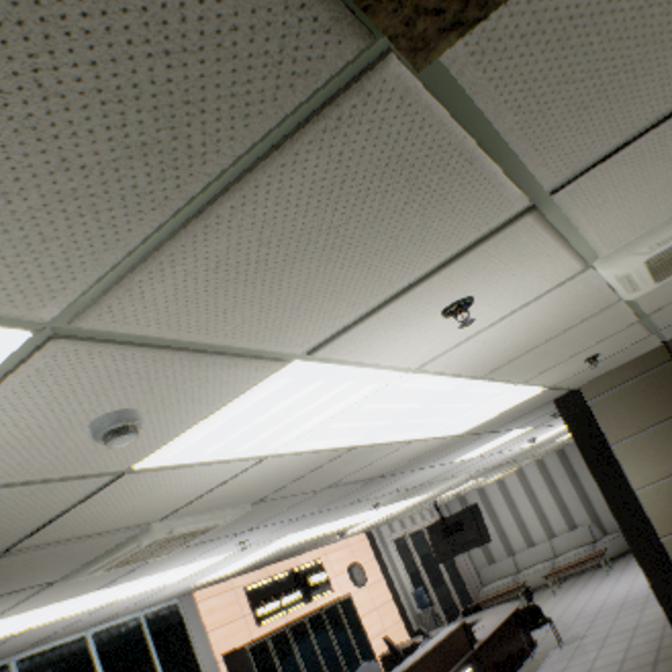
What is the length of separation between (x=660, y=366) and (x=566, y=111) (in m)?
5.40

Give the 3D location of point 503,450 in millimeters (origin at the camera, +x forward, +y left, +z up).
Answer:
(10115, -2685, -1847)

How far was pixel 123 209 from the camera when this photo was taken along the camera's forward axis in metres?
1.28

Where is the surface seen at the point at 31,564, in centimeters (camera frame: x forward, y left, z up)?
(371, 171, -131)

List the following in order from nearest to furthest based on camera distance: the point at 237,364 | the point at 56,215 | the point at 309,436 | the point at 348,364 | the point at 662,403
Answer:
1. the point at 56,215
2. the point at 237,364
3. the point at 348,364
4. the point at 309,436
5. the point at 662,403

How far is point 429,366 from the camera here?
10.9ft

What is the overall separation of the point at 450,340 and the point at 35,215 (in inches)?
83.2

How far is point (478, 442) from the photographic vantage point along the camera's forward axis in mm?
7530

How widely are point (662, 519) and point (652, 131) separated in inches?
210

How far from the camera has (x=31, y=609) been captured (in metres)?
5.18

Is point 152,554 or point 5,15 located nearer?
point 5,15

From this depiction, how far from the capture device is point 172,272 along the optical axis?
155 cm

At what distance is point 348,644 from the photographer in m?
11.8

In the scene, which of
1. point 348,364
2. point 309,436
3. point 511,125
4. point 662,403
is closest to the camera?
point 511,125

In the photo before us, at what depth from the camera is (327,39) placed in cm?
111

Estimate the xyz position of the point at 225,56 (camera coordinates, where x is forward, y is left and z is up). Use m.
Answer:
(1.05, 0.16, 0.42)

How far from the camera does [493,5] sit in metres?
1.05

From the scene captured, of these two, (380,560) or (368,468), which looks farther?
(380,560)

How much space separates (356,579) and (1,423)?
519 inches

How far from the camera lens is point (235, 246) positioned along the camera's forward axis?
5.09 ft

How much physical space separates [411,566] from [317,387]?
15.1m

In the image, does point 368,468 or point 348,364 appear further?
point 368,468

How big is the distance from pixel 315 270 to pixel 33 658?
27.4ft
